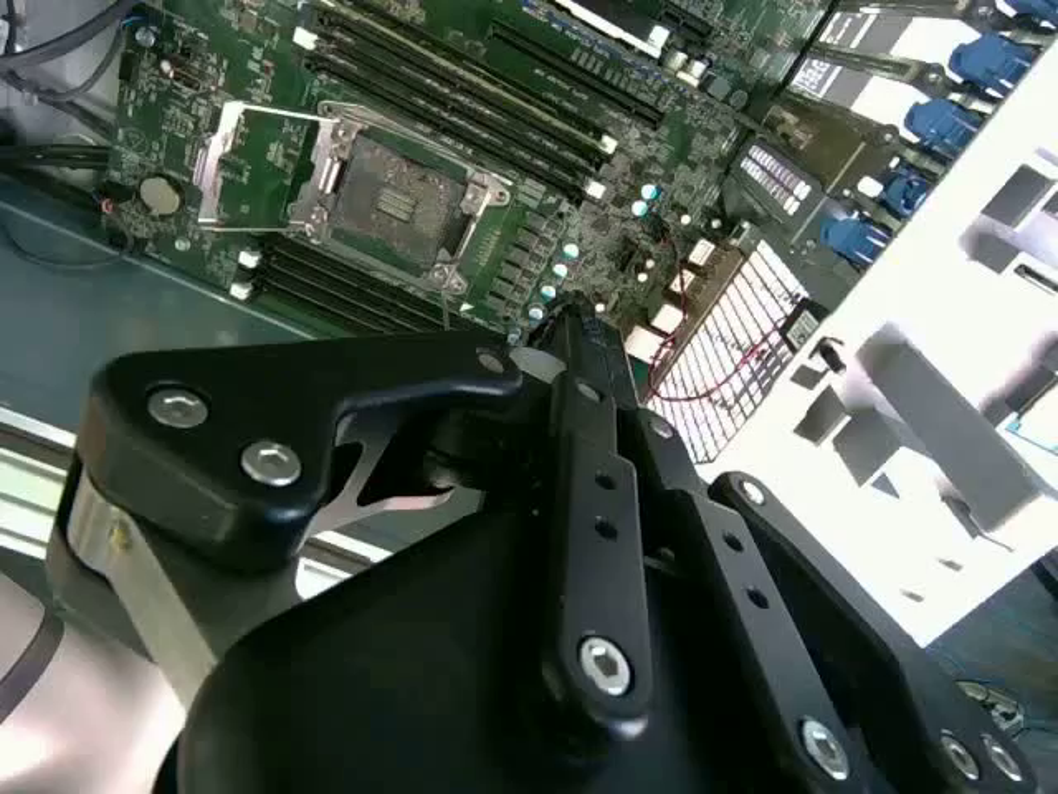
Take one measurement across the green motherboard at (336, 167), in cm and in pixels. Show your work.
Actual span: about 31.8 cm
Endpoints: (109, 167), (726, 167)
Span in pixels = 726 - 109 = 617 px
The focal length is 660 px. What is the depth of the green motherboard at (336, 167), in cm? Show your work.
Depth = focal length * actual span / span in pixels = 660 * 31.8 / 617 = 34.0 cm
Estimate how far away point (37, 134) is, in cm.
34.6
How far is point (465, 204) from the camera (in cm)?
33.9
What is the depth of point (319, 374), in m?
0.094
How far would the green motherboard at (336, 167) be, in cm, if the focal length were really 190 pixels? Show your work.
Depth = focal length * actual span / span in pixels = 190 * 31.8 / 617 = 9.8 cm
